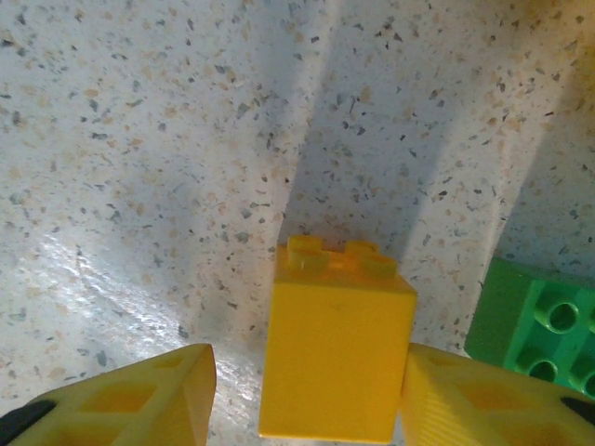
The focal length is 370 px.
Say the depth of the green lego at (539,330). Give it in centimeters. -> 9.5 cm
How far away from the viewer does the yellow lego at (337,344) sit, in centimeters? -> 8.0 cm
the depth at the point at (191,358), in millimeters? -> 80 mm
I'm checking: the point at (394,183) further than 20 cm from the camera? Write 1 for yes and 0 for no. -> 0
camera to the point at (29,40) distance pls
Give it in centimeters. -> 9.5 cm
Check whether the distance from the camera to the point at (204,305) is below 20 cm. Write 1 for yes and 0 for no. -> 1
